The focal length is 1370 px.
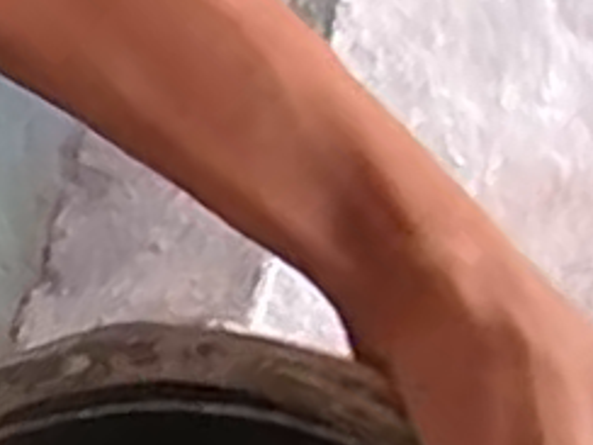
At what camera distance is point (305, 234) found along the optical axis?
0.32m

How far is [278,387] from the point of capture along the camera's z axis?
33.9cm

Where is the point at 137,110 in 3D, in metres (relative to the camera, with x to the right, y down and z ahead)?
(-0.036, -0.025, 0.313)

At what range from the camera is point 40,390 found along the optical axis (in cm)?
36.2

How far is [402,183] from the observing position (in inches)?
12.63

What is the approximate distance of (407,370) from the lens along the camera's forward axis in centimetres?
32.7

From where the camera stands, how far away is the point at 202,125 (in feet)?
1.02

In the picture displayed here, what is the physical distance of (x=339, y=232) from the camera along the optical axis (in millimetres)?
321

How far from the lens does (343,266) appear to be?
32.5 centimetres

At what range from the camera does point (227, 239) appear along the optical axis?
2.071ft
